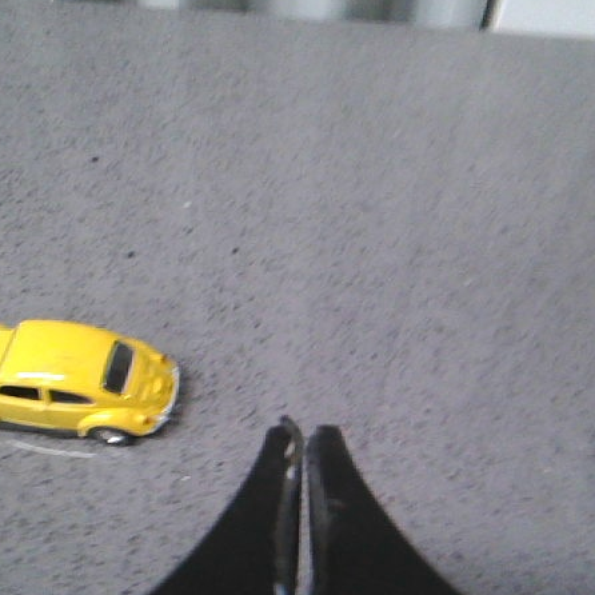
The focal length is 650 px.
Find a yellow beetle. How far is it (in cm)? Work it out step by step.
Position in the image: (95, 382)
Edges: (47, 429), (59, 321)
Apparent size = √((59 − 47)² + (429 − 321)²) = 109 px
Real size ≈ 4.8 cm
Distance from the camera = focal length × real size ÷ apparent size = 650 × 4.8 ÷ 109 = 28.6 cm
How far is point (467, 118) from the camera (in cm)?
48.3
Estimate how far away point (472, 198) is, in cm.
42.5
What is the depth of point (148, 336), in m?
0.340
